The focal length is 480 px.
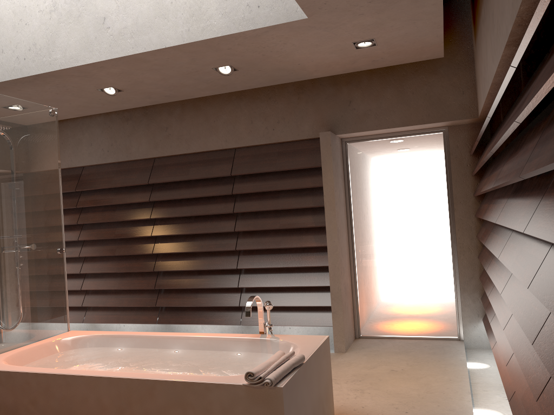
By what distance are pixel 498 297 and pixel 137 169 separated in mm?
3857

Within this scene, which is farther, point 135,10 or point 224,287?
point 224,287

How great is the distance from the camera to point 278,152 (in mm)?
4789

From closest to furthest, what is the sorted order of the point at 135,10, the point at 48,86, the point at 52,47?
the point at 135,10, the point at 52,47, the point at 48,86

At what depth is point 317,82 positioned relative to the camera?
4.63 m

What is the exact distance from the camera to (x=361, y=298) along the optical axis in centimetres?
478

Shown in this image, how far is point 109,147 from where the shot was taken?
5439mm

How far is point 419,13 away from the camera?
121 inches

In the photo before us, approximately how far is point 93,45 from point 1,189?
125cm

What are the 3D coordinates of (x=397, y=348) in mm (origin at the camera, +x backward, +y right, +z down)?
(-4324, 1085, 1275)

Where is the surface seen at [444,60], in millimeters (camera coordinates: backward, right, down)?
(-4243, 1486, -1299)

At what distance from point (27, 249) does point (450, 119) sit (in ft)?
11.6

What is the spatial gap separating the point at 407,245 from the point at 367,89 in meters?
1.54

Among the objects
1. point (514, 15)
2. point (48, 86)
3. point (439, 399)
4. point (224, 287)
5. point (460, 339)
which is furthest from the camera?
point (224, 287)

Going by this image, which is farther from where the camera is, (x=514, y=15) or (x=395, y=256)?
(x=395, y=256)

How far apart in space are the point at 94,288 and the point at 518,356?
15.0 ft

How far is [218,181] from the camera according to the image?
16.3 feet

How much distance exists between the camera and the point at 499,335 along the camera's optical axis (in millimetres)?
3017

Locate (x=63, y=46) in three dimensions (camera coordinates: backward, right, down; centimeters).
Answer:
(-368, -164, -124)

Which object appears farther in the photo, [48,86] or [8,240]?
[48,86]

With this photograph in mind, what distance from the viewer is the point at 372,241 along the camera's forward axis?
4739 mm

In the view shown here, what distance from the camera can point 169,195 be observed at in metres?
5.11

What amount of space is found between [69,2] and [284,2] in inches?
68.8
